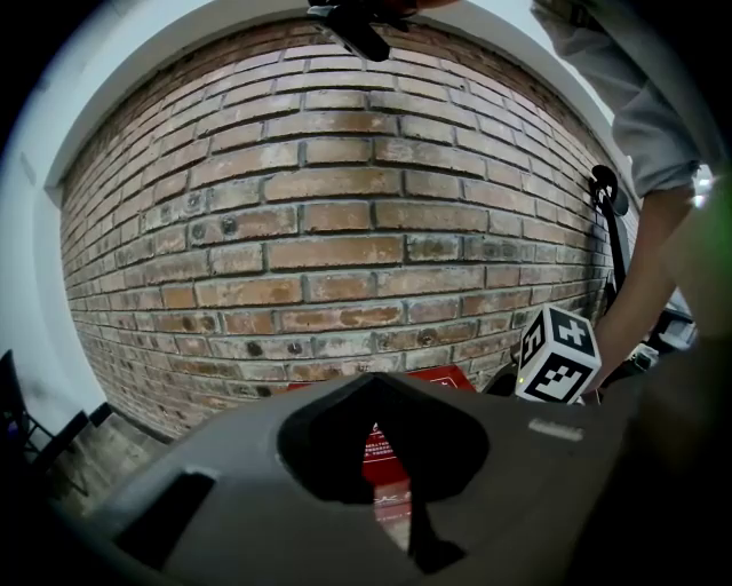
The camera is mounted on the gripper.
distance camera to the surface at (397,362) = 35 centimeters
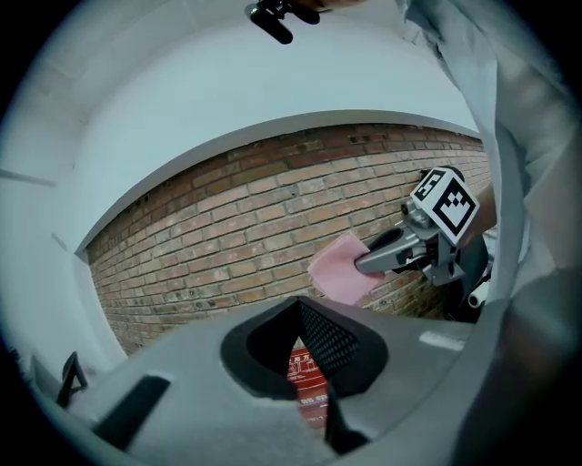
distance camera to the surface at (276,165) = 52 centimeters
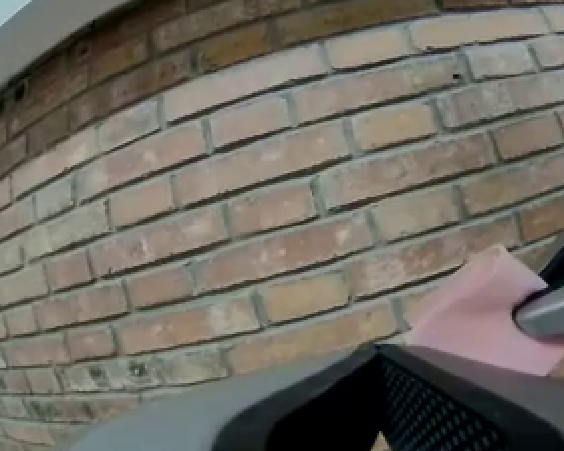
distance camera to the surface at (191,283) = 42 centimeters
